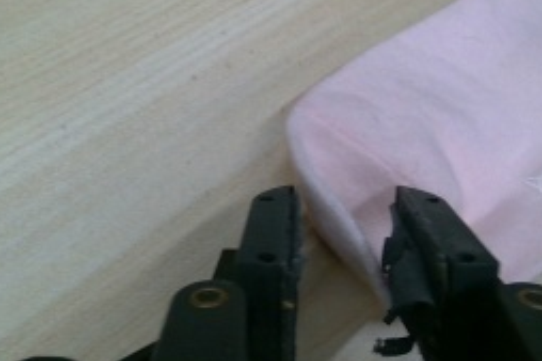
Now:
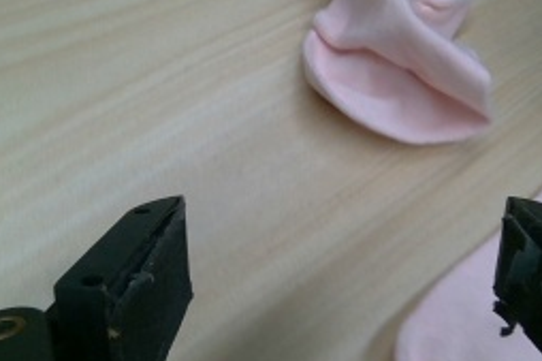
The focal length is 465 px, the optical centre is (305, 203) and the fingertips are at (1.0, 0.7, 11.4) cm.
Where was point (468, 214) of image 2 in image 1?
[414, 5]
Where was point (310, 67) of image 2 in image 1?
out of view
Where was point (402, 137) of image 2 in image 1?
out of view
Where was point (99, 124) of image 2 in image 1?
out of view
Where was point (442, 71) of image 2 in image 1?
out of view
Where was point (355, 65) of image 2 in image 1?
out of view
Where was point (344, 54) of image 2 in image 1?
out of view
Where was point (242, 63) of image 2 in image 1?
out of view
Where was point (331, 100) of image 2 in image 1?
out of view
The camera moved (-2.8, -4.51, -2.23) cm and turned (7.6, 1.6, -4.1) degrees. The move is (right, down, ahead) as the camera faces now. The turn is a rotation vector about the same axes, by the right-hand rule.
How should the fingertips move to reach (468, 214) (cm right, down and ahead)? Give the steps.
Same point in image 1: (414, 5)
Lens distortion: small
Corrected for the turn = (414, 5) rotated by (-7.6, -1.6, 4.1) degrees = (407, 83)
Shift in y = 83 - 214 = -131 px
Pixels from centre = 83 - 203 = -120 px
Depth = (focal length × move down - pixels from centre × move ahead) / shift = (465 × (-4.51) - (-120) × (-2.23)) / (-131) = (-2097.15 - 267.6) / (-131) = -2364.75 / (-131) = 18.1 cm
Right of the camera = (x - centre x) × depth / focal length = (468 - 305) × 18.1 / 465 = 6.3 cm
Down from the camera = (y - centre y) × depth / focal length = (214 - 203) × 18.1 / 465 = 0.4 cm
From the fingertips = (right, down, depth) - fingertips = (6.3, 0.4, 18.1) - (1.0, 0.7, 11.4) = (5.3, -0.3, 6.7) cm
Between the fingers? no
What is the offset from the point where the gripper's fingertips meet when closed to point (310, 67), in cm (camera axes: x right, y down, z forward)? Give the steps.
Same point in image 1: out of view, so can't triangulate
Estimated depth ≈ 17.3 cm
Right of the camera = (x - centre x) × depth / focal length = (310 - 305) × 17.3 / 465 = 0.2 cm
Down from the camera = (y - centre y) × depth / focal length = (67 - 203) × 17.3 / 465 = -5.1 cm
From the fingertips = (right, down, depth) - fingertips = (0.2, -5.1, 17.3) - (1.0, 0.7, 11.4) = (-0.8, -5.8, 5.9) cm
Between the fingers? no
